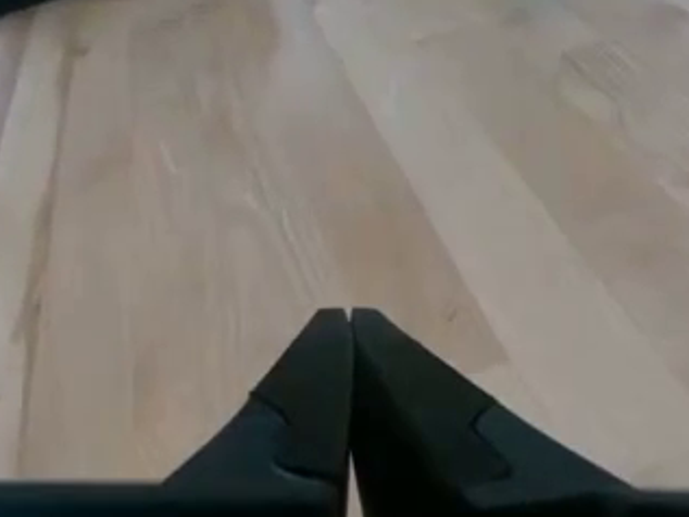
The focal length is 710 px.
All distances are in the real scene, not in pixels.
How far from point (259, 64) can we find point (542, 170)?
22.0cm

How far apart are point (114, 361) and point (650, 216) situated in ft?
0.76

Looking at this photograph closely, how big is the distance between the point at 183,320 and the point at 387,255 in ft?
0.30

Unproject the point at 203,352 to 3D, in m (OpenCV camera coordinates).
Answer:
(-0.059, 0.039, 0.288)

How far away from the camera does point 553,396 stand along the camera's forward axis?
246 millimetres

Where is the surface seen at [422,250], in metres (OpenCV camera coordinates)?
(0.033, -0.004, 0.307)

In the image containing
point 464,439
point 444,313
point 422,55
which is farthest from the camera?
point 422,55

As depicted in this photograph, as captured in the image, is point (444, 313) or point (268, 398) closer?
point (268, 398)

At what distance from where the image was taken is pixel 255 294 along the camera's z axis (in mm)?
307

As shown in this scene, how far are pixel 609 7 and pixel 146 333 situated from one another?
0.33 metres

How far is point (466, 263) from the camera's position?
0.30 metres

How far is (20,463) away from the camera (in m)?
0.27

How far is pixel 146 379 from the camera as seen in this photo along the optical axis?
28.4 centimetres

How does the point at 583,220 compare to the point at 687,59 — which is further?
the point at 687,59

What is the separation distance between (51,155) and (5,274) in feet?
0.36

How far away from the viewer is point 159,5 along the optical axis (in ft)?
1.92

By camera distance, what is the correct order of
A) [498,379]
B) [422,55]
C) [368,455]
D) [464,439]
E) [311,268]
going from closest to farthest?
[464,439]
[368,455]
[498,379]
[311,268]
[422,55]

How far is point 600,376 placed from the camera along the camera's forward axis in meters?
0.25

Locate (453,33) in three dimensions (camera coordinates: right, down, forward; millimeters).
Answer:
(67, -141, 440)

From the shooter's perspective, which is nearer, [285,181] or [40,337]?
[40,337]

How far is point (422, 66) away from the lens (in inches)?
16.48

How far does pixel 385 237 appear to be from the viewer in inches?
12.47

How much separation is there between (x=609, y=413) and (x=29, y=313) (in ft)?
0.83
